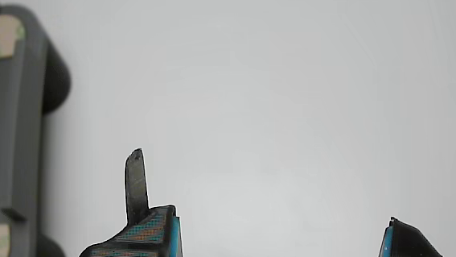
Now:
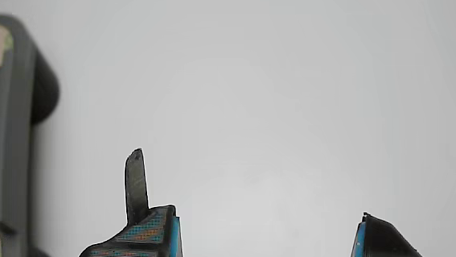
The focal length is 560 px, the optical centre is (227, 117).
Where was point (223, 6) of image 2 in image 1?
[234, 0]
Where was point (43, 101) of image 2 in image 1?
[54, 91]
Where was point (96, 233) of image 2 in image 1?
[102, 224]
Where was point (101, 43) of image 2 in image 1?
[112, 35]
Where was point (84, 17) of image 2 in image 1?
[95, 9]
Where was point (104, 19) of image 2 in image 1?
[115, 11]
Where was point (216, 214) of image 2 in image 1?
[224, 204]
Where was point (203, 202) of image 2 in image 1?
[210, 192]
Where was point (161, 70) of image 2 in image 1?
[171, 62]
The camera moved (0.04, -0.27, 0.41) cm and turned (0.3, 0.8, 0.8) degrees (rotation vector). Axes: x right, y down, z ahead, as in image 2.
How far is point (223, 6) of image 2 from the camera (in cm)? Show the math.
Same point in image 1: (234, 0)
Lens distortion: small
Without the rotation = (234, 0) rotated by (-0.3, -0.8, -0.8) degrees = (225, 3)
Disparity in y = 3 - 6 = -3 px, too small to triangulate
Depth by eye ≈ 32.5 cm
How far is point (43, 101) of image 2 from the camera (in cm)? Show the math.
Same point in image 1: (54, 91)
Lens distortion: too large to triangulate
Depth by eye ≈ 29.9 cm
